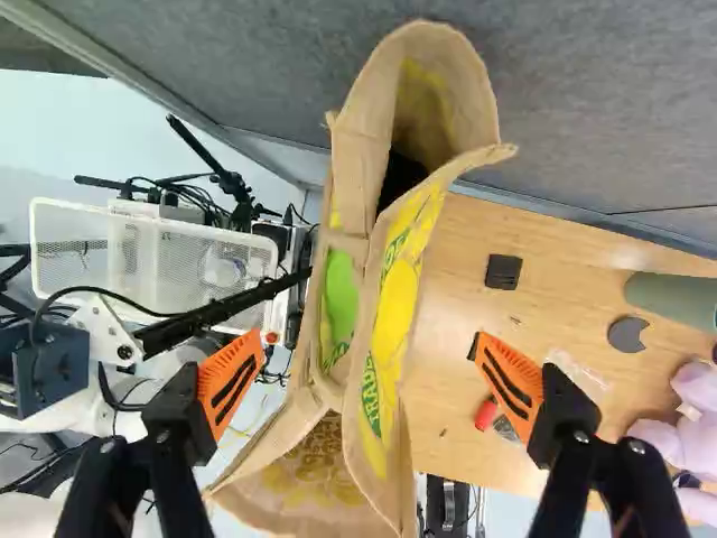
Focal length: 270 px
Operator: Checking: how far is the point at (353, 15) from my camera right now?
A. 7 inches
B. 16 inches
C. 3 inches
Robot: A
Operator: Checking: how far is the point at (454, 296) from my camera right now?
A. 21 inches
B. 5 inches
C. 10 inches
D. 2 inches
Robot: A
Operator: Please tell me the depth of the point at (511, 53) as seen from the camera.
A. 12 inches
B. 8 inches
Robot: B
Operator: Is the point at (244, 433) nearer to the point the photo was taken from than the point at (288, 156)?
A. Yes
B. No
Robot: B
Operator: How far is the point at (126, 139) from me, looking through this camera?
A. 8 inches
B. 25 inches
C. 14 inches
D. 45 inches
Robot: D
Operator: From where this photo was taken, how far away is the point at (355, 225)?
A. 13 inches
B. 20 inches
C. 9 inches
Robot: C
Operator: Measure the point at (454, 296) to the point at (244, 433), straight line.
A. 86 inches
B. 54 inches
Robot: B
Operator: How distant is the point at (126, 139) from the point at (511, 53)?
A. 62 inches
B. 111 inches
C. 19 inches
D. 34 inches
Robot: A
